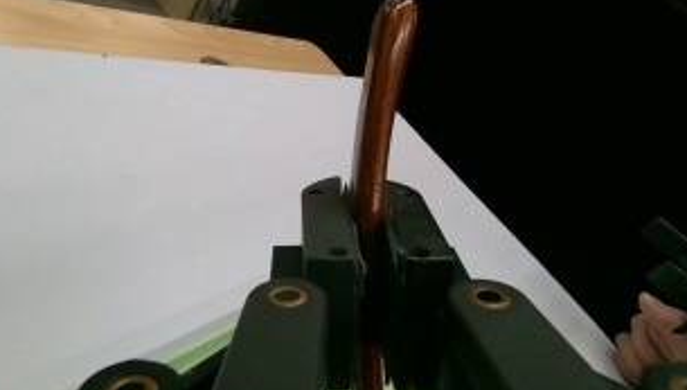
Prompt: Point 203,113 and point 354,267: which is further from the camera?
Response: Point 203,113 is the farther one.

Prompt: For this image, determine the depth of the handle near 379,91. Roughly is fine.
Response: 4 inches.

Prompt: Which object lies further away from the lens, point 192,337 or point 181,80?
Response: point 181,80

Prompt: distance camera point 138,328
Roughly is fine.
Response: Roughly 9 inches from the viewpoint.

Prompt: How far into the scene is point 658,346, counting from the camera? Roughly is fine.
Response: Depth: 20 inches.

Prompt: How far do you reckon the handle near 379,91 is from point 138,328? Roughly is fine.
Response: I get 8 inches.

